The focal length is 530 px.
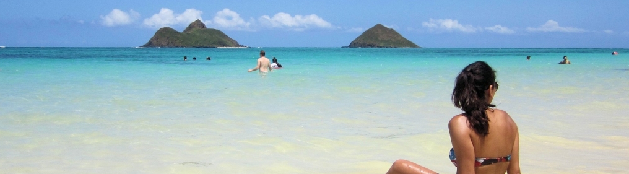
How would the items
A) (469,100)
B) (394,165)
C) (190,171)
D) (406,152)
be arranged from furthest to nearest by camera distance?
(406,152)
(190,171)
(394,165)
(469,100)

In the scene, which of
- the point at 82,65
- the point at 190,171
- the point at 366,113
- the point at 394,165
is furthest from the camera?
the point at 82,65

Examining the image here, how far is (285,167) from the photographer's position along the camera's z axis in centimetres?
483

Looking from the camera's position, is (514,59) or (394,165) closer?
(394,165)

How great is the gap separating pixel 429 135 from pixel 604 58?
1651 inches

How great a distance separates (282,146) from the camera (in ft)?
18.6

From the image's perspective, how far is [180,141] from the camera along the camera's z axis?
5.86 m

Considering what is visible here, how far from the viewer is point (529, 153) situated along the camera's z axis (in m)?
5.39

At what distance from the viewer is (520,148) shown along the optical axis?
555 centimetres

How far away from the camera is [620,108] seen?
28.4 feet

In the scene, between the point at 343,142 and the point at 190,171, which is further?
the point at 343,142

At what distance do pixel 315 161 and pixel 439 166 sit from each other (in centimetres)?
117

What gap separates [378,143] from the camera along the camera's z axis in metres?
5.86

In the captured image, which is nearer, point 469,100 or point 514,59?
point 469,100

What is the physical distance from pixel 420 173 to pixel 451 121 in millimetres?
778

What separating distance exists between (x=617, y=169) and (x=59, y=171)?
191 inches

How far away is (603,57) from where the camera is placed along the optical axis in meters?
46.6

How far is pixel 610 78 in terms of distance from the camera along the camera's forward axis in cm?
1628

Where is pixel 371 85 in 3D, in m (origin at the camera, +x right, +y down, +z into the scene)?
(1.45, -0.03, 13.40)

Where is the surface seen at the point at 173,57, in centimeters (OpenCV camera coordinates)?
(-1194, -252, 4478)

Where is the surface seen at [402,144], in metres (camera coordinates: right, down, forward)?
(0.97, 0.63, 5.81)

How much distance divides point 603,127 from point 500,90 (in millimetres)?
5177

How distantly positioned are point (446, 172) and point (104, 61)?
30.9 meters
